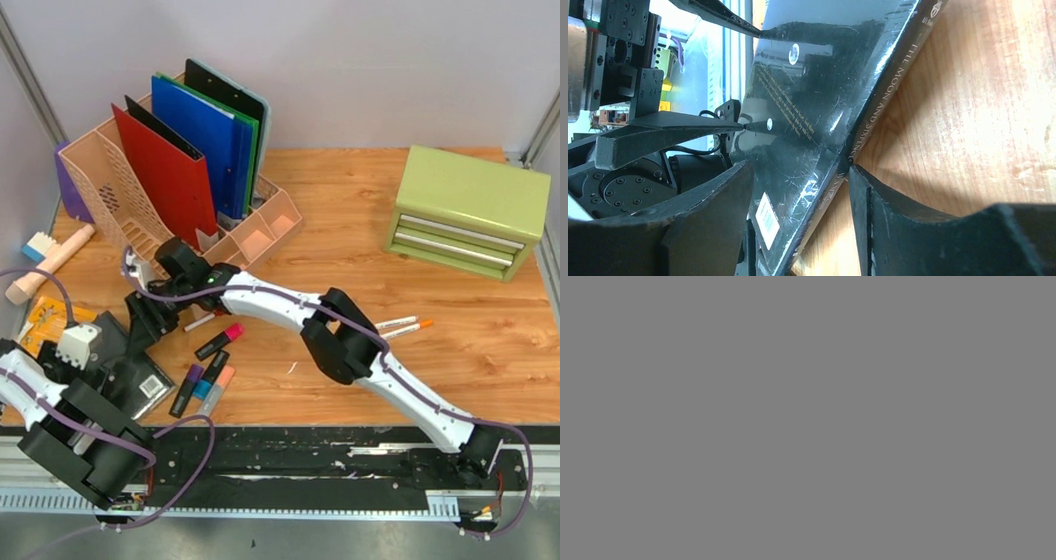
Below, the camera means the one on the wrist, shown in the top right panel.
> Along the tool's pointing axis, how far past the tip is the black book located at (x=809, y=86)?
The axial distance from the jaws to the black book located at (x=809, y=86) is 0.043 metres.
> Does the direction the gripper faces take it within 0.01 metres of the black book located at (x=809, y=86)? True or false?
False.
